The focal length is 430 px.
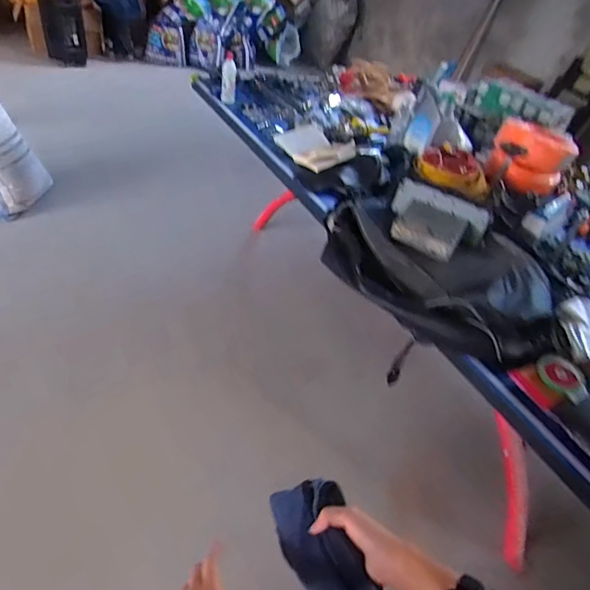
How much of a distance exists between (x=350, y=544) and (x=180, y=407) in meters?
1.394

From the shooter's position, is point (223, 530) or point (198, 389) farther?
point (198, 389)

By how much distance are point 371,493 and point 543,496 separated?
2.070 feet

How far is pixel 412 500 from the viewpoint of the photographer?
1612mm

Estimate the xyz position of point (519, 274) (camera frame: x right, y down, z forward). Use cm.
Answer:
(62.6, -5.9, 118.9)

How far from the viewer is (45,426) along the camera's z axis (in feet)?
5.552

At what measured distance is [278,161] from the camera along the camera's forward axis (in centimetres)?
161.3

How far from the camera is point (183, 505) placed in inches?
63.48

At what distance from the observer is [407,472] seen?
1.610m

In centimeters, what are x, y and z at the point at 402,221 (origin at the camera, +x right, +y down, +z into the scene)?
(31.5, -21.6, 124.1)

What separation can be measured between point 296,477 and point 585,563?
0.990m

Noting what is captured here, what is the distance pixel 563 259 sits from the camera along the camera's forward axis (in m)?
1.359

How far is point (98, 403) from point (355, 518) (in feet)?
4.833

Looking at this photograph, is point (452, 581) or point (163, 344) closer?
point (452, 581)

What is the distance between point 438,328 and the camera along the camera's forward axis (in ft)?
3.445

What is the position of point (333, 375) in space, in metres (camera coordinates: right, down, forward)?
(0.158, 0.330, 1.740)

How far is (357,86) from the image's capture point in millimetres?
2407

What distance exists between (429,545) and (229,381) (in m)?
0.986

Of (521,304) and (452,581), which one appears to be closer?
(452,581)

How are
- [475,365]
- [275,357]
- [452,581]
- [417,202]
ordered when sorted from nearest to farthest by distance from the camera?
[452,581] < [475,365] < [417,202] < [275,357]

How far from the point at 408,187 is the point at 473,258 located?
28.7 centimetres

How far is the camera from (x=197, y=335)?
180.6 centimetres

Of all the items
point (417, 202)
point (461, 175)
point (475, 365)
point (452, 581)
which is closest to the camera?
point (452, 581)
